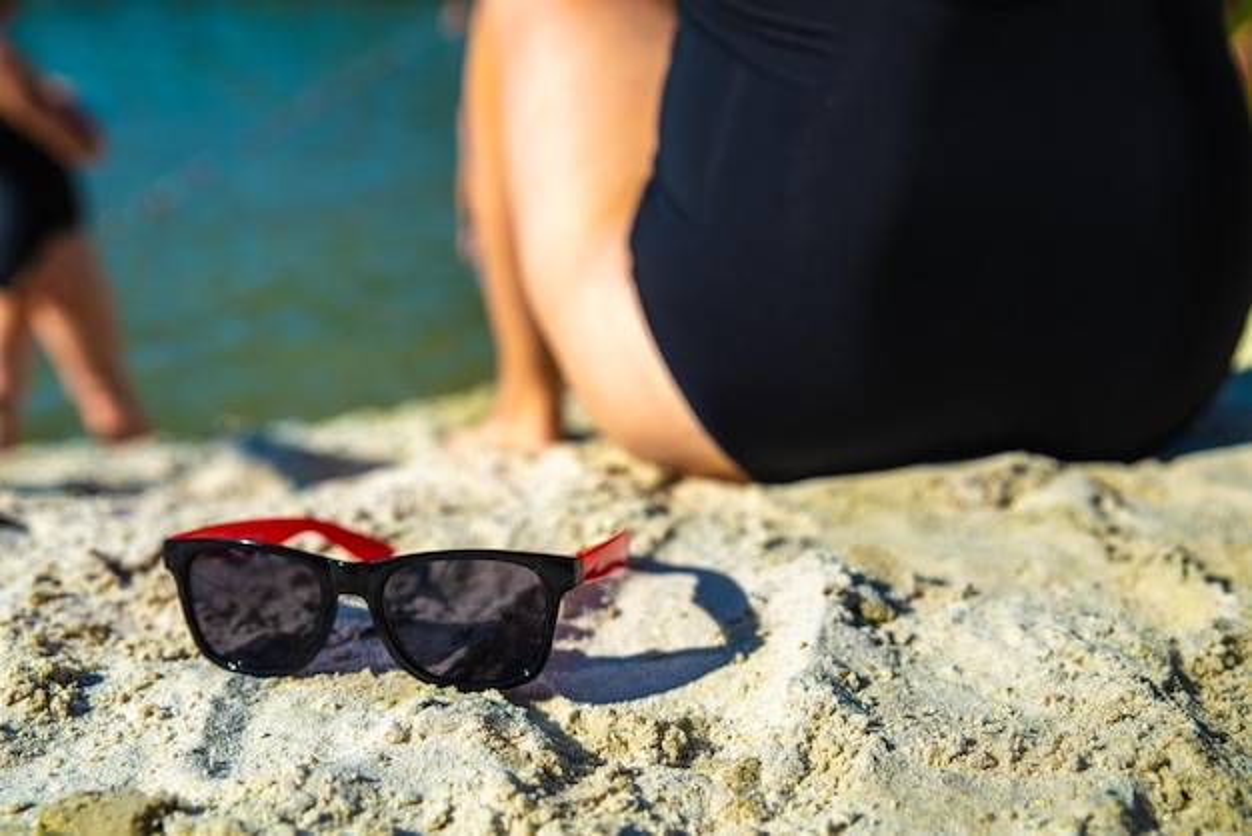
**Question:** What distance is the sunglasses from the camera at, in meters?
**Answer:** 0.705 m

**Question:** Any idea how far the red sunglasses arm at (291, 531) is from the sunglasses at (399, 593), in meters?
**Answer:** 0.055 m

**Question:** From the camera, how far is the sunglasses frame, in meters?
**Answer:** 0.697 m

